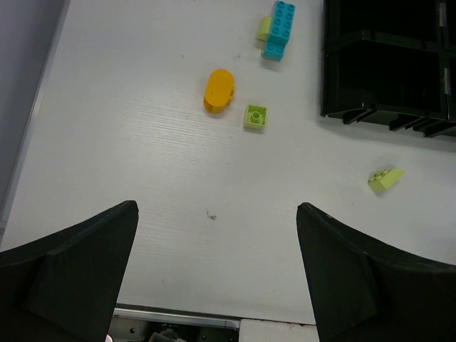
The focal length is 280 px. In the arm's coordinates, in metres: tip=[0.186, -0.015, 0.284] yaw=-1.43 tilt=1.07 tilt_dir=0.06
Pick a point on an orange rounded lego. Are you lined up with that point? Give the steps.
Orange rounded lego: pixel (219, 92)
Going straight down, the gripper lands at: (194, 219)
Gap right in the image ~ 0.030 m
Gap up in the image ~ 0.188 m
Image right, in the arm's axes = (cos(yaw), sin(yaw)) = (cos(-1.43), sin(-1.43)) = (0.140, -0.990)
Image up, in the arm's axes = (-sin(yaw), cos(yaw)) = (0.990, 0.140)
Move = gap right * image right + gap up * image up = 0.030 * (0.140, -0.990) + 0.188 * (0.990, 0.140) = (0.190, -0.003) m
New position = tip + move = (0.186, -0.015) + (0.190, -0.003) = (0.376, -0.018) m
Distance to move = sqrt(0.190**2 + (-0.003)**2) = 0.190 m
Lined up (within 0.02 m)? 0.190 >= 0.02, so no
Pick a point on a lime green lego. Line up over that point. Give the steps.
Lime green lego: pixel (385, 178)
Going straight down, the gripper lands at: (194, 219)
Gap right in the image ~ 0.298 m
Gap up in the image ~ 0.066 m
Image right, in the arm's axes = (cos(yaw), sin(yaw)) = (cos(-1.43), sin(-1.43)) = (0.140, -0.990)
Image up, in the arm's axes = (-sin(yaw), cos(yaw)) = (0.990, 0.140)
Move = gap right * image right + gap up * image up = 0.298 * (0.140, -0.990) + 0.066 * (0.990, 0.140) = (0.107, -0.286) m
New position = tip + move = (0.186, -0.015) + (0.107, -0.286) = (0.293, -0.301) m
Distance to move = sqrt(0.107**2 + (-0.286)**2) = 0.305 m
Already lined up (within 0.02 m)? 0.305 >= 0.02, so no
